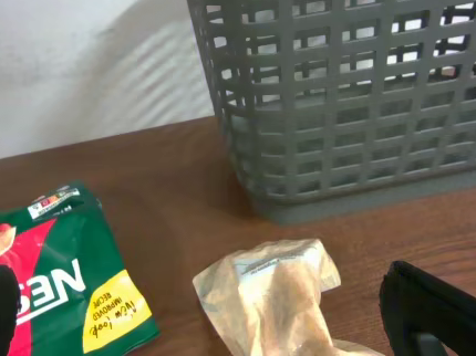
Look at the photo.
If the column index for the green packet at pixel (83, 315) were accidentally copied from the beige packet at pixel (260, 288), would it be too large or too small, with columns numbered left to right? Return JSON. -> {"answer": "too large"}
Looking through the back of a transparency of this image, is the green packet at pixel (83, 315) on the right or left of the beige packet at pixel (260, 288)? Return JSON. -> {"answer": "right"}
